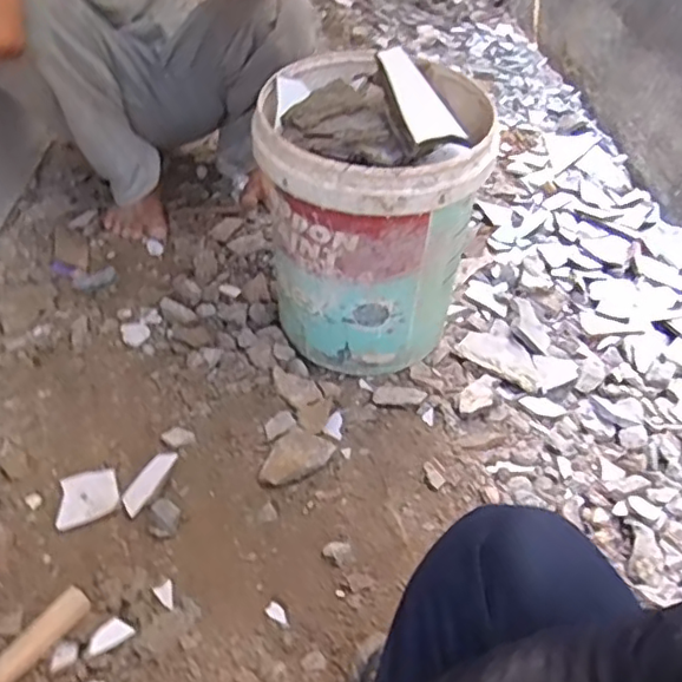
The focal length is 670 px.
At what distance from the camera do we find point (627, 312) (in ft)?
3.83

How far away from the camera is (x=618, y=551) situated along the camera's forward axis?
86.4 cm

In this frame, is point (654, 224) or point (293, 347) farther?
point (654, 224)

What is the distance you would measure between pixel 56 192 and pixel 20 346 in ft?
1.33

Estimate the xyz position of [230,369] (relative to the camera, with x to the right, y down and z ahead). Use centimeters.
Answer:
(-16.0, 4.2, 97.2)

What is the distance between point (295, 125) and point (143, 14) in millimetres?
537

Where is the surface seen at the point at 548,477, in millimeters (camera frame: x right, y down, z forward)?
(283, 186, 919)

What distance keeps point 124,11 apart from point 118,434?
0.69m

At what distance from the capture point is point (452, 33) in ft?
6.85

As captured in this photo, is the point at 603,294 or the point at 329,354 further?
the point at 603,294

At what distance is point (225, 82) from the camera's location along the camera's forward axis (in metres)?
1.09

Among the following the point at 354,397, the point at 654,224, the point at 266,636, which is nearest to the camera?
the point at 266,636

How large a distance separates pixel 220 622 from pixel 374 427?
327 millimetres

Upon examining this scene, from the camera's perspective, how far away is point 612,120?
5.232 ft

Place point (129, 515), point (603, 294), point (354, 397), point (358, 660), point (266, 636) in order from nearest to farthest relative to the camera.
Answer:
point (358, 660), point (266, 636), point (129, 515), point (354, 397), point (603, 294)

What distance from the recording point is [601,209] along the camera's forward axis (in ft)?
4.61

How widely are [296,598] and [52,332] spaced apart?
1.786ft

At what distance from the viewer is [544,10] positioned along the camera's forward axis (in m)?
1.98

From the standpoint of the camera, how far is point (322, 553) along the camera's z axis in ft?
2.63

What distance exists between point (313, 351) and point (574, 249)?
595mm

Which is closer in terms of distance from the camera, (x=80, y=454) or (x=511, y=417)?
(x=80, y=454)

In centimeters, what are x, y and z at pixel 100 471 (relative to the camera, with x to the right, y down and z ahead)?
(-29.9, 16.2, 83.7)

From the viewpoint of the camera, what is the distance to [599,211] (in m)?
1.40
